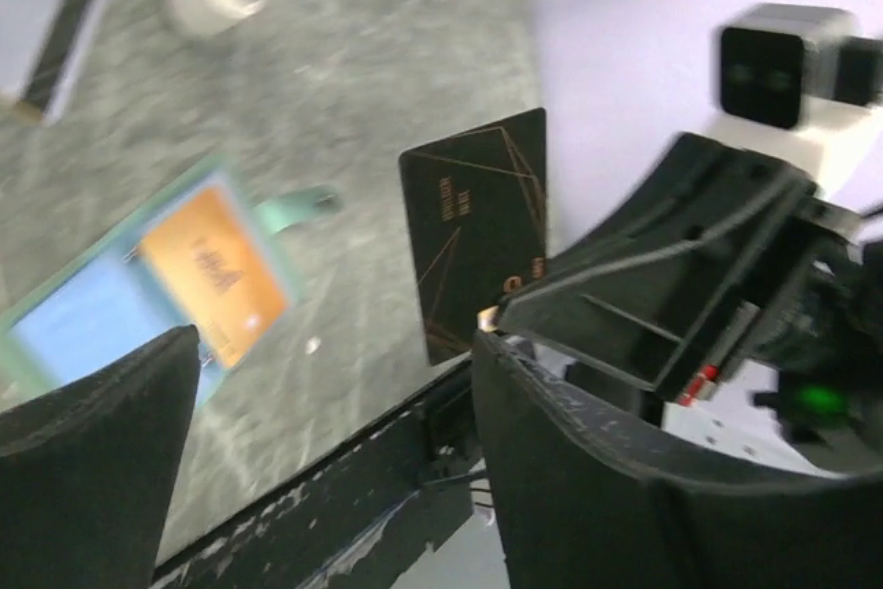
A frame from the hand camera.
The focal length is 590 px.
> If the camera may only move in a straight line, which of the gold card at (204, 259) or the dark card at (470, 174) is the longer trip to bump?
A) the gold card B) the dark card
A
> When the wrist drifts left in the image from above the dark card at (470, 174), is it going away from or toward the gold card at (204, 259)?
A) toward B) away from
A
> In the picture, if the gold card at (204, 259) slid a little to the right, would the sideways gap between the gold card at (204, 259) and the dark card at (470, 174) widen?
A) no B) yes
A
